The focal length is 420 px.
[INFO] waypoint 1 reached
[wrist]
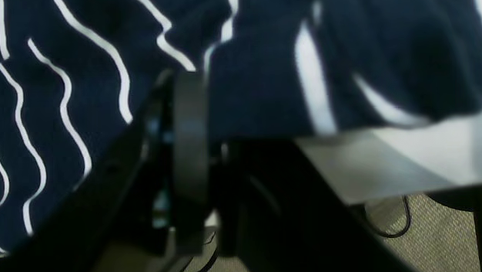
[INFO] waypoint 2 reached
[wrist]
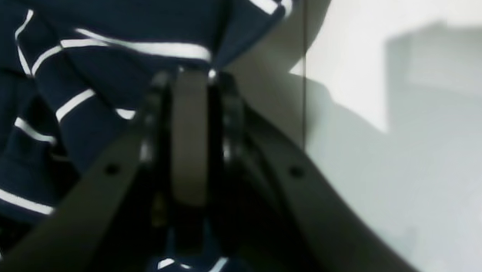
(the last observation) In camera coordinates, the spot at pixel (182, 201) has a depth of 90 mm.
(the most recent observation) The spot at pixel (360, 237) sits 67 mm from the camera.
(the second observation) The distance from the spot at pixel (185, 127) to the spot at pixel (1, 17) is 135 mm.
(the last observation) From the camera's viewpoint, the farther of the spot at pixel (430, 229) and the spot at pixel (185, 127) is the spot at pixel (430, 229).
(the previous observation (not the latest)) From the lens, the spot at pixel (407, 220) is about 900 mm away.
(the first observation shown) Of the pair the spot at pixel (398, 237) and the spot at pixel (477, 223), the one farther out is the spot at pixel (398, 237).
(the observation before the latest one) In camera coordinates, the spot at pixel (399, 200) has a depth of 892 mm.
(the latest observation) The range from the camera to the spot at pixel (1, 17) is 177 mm.
